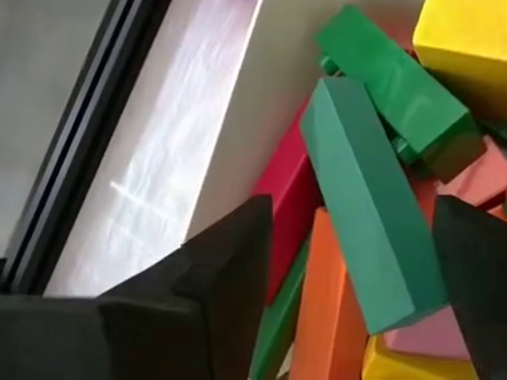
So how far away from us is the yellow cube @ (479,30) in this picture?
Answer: 11.4 centimetres.
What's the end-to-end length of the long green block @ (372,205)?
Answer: 7.3 centimetres.
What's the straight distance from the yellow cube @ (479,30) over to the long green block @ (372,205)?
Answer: 5.4 centimetres.
